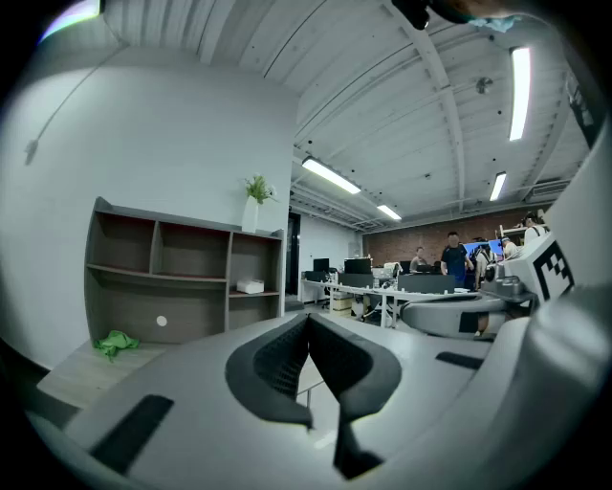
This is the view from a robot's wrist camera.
Does the spot at pixel (x=229, y=289) sit beyond the 200 cm mark from the camera? Return a boolean.

false

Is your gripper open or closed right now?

Mostly closed, with the tips together

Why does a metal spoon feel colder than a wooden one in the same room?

Metal conducts heat away from your hand faster than wood does.

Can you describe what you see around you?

I'm in an office-like room with white walls, a ribbed ceiling and long bright lights. There is a grey shelf unit near a wall to the left, with a plant in a white vase on top and a crumpled green cloth at its base. Farther back, several people are near desks with monitors, in front of a brick wall.

Of the spot at pixel (x=413, y=200) and the point at (x=251, y=286), which is a longer way from the camera? Reply in plain English.

It would be the spot at pixel (x=413, y=200).

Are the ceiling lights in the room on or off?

They are on

